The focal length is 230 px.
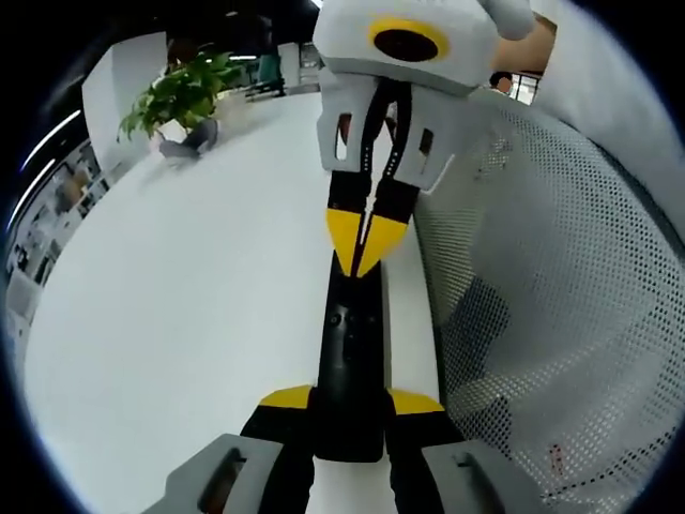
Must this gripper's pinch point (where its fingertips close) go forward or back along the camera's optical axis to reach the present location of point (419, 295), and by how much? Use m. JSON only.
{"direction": "forward", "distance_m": 0.042}

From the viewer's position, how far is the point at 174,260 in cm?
19.2

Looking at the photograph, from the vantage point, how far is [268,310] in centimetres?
15.9

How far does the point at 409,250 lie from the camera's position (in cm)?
19.4

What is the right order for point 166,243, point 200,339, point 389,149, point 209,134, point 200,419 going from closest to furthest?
point 200,419
point 200,339
point 166,243
point 389,149
point 209,134

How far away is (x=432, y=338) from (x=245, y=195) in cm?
27.3

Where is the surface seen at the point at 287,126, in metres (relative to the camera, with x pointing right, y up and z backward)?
(-0.175, 0.391, -0.480)

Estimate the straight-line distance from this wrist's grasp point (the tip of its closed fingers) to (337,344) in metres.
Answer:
0.02

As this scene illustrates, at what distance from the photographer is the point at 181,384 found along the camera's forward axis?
11.7 centimetres

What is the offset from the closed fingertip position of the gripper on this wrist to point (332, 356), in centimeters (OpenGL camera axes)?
(-1.1, 0.2, -0.7)

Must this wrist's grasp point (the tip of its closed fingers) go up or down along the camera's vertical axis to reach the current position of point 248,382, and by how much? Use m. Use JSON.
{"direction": "down", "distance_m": 0.020}

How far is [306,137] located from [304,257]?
0.35 m

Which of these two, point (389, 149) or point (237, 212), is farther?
point (389, 149)

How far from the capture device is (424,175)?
0.11 m

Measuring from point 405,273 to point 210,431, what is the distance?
188 millimetres

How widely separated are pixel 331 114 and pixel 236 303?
0.494 ft

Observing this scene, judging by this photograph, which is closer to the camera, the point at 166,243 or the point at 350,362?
the point at 350,362

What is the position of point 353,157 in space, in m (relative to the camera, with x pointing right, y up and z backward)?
(0.000, 0.065, -0.112)

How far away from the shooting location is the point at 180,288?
170 mm

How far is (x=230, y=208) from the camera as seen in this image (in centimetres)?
24.4

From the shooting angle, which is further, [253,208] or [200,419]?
[253,208]

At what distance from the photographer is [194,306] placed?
15.8cm

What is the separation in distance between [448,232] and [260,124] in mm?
663

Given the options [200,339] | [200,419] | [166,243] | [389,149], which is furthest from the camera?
[389,149]

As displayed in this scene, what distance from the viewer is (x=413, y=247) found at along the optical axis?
19.6 cm

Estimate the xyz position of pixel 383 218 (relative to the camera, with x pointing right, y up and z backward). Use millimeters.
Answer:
(17, 34, -130)

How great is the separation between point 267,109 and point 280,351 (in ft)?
3.40
